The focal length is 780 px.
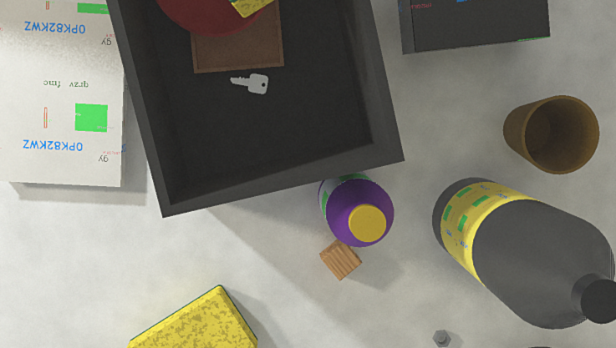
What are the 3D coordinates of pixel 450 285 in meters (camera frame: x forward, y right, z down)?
(0.819, 0.150, 0.118)

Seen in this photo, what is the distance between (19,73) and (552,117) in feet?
1.731

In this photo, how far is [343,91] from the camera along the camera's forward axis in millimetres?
786

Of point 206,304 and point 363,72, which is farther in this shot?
point 206,304

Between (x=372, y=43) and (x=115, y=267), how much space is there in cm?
36.5

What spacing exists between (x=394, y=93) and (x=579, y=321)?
1.033ft

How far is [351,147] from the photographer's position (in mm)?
741

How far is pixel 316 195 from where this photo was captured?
80.0cm

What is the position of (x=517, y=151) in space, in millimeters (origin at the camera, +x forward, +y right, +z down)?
(758, 204, -22)

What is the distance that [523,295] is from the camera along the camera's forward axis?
1.845 feet

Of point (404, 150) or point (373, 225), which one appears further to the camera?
point (404, 150)

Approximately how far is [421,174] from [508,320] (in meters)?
0.184

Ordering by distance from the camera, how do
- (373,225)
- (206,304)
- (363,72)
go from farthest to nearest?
1. (206,304)
2. (363,72)
3. (373,225)

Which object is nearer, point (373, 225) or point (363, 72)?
point (373, 225)

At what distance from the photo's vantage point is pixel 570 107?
2.417 ft

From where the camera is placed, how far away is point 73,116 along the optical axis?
75.8 centimetres

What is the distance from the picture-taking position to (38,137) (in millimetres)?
758

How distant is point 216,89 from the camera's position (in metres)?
0.778

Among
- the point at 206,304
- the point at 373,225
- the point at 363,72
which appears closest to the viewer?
the point at 373,225

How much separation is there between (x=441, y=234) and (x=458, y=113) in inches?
5.01

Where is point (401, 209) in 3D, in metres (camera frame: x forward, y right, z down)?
(0.806, 0.097, 0.037)

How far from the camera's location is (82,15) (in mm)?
747

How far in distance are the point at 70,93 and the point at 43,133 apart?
0.047 meters
